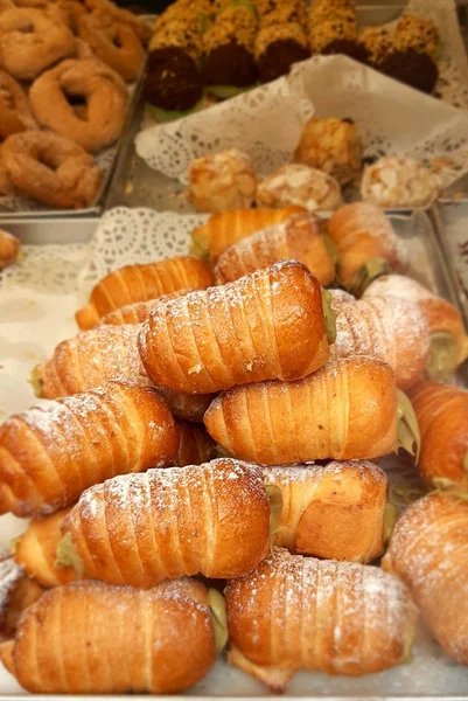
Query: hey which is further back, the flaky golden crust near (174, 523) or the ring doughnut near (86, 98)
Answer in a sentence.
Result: In this photo, of the flaky golden crust near (174, 523) and the ring doughnut near (86, 98), the more distant one is the ring doughnut.
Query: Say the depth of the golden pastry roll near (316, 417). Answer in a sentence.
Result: From where the picture was taken, the golden pastry roll near (316, 417) is about 59.9 centimetres away.
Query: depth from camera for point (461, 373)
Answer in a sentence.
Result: Relative to the camera, point (461, 373) sits at a depth of 69.4 centimetres.
